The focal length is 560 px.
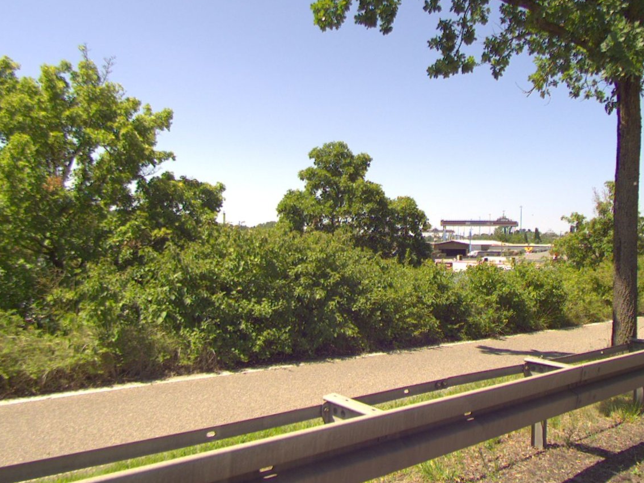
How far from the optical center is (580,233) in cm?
2367

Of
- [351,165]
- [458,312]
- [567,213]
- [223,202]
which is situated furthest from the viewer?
[567,213]

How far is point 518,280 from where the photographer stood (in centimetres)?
1114

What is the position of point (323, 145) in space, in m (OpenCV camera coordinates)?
(0.07, -2.71, 16.78)

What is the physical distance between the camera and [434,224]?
16976mm

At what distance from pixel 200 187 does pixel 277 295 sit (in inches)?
133

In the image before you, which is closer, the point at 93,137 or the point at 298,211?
the point at 93,137

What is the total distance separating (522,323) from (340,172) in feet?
25.4

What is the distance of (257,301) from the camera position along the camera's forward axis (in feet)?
23.5

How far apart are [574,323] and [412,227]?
257 inches

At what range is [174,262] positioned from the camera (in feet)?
21.3

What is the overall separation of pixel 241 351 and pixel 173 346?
2.67ft

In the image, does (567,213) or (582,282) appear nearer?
(582,282)

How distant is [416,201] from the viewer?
716 inches

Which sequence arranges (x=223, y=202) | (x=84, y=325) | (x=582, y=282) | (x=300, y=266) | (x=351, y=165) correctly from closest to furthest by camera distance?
(x=84, y=325)
(x=300, y=266)
(x=223, y=202)
(x=582, y=282)
(x=351, y=165)

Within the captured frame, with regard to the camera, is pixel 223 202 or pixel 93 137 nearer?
pixel 93 137

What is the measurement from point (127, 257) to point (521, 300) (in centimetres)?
765

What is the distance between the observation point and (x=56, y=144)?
26.2 ft

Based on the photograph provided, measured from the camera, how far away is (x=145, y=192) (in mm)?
9569

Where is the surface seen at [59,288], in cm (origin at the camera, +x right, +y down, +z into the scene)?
(-322, 56, 698)

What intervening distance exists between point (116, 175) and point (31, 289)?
2.22m

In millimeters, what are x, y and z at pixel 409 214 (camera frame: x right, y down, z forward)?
(2847, -852, 18296)

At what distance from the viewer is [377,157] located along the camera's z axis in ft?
57.3
